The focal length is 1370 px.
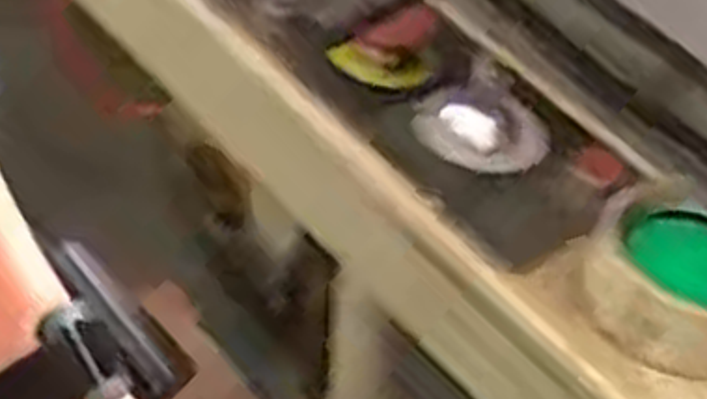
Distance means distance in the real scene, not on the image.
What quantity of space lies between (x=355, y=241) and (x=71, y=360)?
0.347m

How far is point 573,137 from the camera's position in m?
0.742

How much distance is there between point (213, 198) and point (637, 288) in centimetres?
92.7

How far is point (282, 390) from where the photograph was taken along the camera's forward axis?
4.500 ft

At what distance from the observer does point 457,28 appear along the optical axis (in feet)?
2.600

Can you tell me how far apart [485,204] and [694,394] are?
13.6cm

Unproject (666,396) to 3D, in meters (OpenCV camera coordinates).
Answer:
(0.138, 0.087, 0.622)

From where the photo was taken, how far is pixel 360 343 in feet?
3.096

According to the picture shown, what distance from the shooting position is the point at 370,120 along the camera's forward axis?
2.402 feet

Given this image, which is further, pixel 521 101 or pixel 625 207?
pixel 521 101

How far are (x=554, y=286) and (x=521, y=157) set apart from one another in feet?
0.313

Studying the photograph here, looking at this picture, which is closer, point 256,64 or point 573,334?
point 573,334

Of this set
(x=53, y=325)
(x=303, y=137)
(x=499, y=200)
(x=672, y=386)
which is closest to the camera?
(x=53, y=325)

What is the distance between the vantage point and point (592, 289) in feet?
2.100

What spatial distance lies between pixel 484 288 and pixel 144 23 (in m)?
0.303

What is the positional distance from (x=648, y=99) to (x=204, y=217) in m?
0.733

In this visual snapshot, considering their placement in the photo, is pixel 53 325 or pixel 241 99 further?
pixel 241 99

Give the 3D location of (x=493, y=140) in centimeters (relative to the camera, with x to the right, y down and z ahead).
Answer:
(7.2, -3.1, 71.9)

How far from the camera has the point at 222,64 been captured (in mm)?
798

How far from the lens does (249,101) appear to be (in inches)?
31.27

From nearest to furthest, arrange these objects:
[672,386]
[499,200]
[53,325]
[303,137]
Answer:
[53,325] → [672,386] → [499,200] → [303,137]

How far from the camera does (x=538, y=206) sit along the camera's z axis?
0.691 meters

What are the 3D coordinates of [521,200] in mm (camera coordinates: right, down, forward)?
(83, 0, 692)
